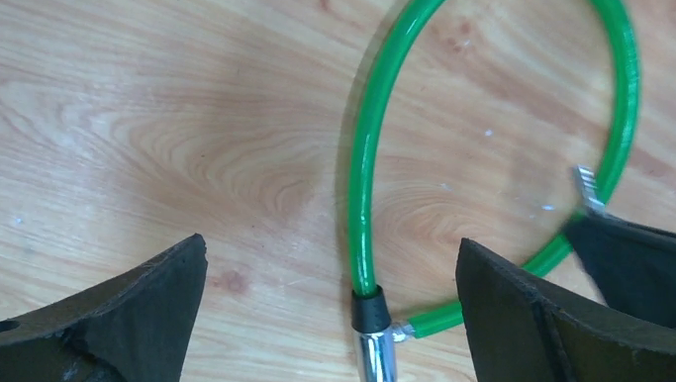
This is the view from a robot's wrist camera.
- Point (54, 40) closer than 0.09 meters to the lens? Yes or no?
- no
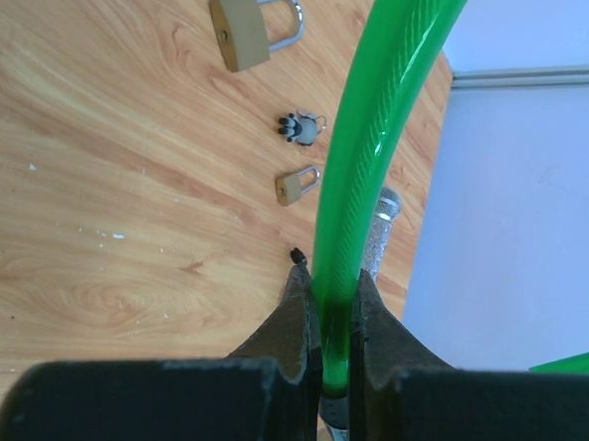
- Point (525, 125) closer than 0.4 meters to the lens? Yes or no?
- no
